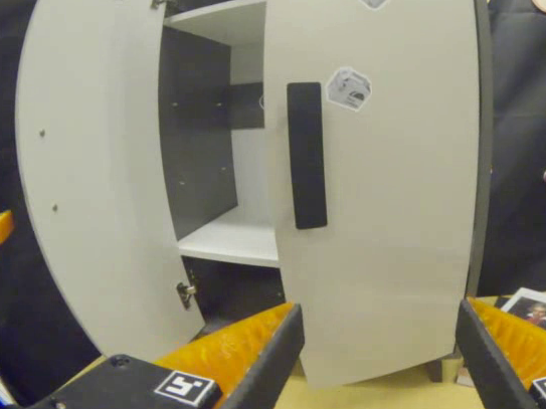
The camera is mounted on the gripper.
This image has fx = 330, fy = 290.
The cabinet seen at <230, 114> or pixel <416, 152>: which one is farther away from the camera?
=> the cabinet seen at <230, 114>
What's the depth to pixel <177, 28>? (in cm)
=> 49.6 centimetres
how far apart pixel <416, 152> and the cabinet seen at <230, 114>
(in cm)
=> 49.6 centimetres
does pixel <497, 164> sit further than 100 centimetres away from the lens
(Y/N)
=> N
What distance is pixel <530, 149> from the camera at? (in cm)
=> 66.2 centimetres
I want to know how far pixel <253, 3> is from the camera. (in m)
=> 0.407 metres
